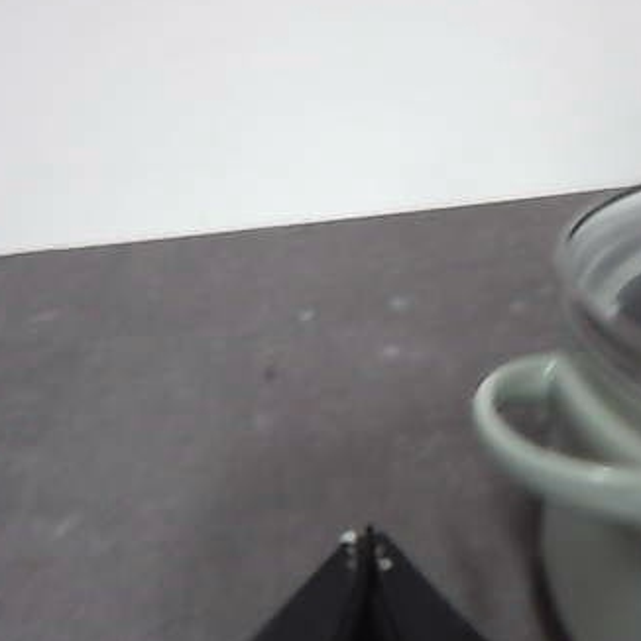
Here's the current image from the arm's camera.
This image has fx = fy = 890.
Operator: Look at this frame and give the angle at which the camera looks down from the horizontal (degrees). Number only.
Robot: 24
